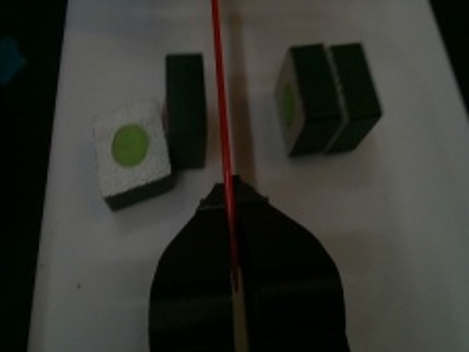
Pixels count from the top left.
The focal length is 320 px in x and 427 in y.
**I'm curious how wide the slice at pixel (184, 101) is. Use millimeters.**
19 millimeters

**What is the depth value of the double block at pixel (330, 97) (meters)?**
0.161 meters

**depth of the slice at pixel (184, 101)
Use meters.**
0.154 meters

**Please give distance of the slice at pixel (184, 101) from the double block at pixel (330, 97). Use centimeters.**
7.4 centimeters

